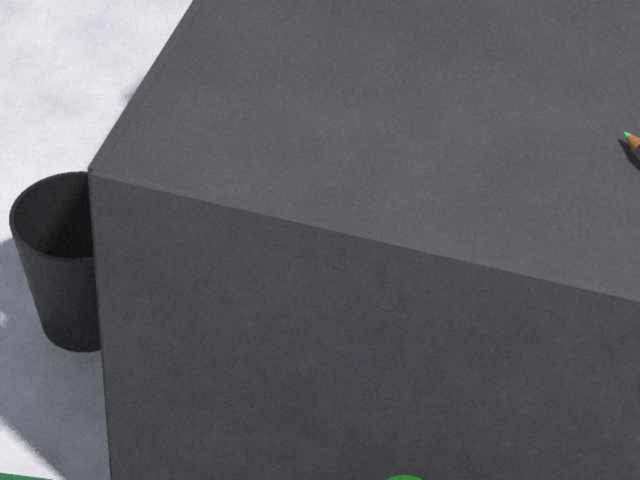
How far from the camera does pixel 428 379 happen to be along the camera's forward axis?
591mm

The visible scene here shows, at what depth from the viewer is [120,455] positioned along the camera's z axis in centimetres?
69.9

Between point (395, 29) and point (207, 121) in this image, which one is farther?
point (395, 29)

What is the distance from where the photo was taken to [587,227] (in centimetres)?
55.6

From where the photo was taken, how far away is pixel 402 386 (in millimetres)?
599

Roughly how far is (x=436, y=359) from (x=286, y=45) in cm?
18.2

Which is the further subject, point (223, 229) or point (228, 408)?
point (228, 408)

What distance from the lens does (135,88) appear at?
3.507ft

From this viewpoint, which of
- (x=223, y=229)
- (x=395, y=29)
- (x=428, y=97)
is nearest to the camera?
(x=223, y=229)

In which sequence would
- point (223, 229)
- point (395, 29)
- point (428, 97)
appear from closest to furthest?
1. point (223, 229)
2. point (428, 97)
3. point (395, 29)

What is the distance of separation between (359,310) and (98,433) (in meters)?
0.30

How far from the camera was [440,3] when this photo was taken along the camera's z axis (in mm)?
680

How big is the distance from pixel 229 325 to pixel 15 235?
0.792 feet

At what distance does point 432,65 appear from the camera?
2.092 feet

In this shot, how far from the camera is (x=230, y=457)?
2.208ft

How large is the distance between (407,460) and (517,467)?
5.6 centimetres

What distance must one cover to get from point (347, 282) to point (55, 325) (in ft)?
1.09

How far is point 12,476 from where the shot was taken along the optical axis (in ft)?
2.41

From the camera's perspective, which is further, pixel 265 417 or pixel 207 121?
pixel 265 417

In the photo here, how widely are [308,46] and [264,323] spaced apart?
149mm

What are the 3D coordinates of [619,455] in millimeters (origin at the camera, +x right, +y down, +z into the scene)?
(142, 102, 592)

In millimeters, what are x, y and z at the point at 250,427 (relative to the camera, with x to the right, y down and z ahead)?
(-36, 98, 651)

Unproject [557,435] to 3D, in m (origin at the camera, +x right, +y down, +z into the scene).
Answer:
(0.113, 0.093, 0.594)
